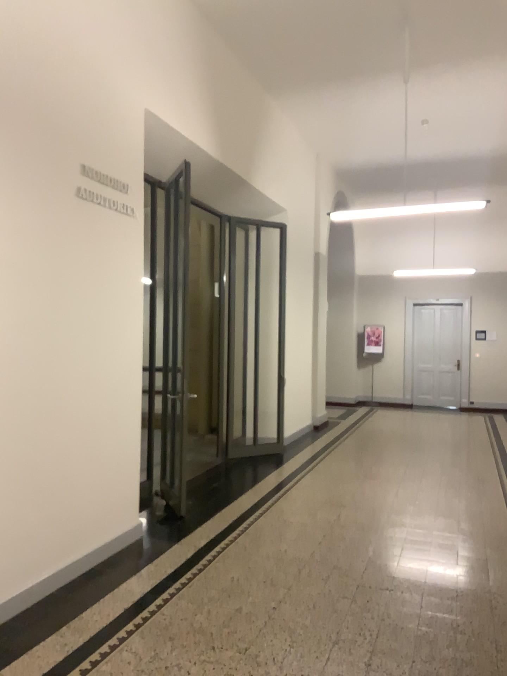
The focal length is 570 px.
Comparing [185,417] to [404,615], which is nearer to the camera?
[404,615]

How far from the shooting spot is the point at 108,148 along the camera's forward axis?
13.2ft

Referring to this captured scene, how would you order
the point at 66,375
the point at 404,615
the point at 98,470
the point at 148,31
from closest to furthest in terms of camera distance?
the point at 404,615 < the point at 66,375 < the point at 98,470 < the point at 148,31

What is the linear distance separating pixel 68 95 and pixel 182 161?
4.69 feet

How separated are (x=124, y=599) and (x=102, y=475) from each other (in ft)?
2.99

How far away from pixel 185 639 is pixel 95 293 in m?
2.21

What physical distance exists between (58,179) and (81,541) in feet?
7.76

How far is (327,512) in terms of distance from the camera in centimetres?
490

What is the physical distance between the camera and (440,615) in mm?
3283

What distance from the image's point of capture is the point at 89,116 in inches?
150

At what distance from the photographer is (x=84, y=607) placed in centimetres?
330

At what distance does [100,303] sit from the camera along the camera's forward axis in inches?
156

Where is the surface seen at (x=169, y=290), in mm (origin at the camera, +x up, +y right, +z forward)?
(329, -683, 4648)

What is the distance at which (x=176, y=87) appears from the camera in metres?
4.97

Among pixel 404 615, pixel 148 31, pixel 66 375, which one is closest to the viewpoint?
pixel 404 615

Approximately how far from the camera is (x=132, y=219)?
14.3 feet

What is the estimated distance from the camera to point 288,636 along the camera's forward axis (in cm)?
298

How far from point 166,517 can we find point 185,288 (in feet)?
6.29

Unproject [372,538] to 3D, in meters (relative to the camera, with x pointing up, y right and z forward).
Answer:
(-1.61, 0.93, 4.39)

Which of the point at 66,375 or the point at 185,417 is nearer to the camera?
the point at 66,375

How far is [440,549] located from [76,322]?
3.11m

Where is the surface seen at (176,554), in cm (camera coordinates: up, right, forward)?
(-160, -54, 405)
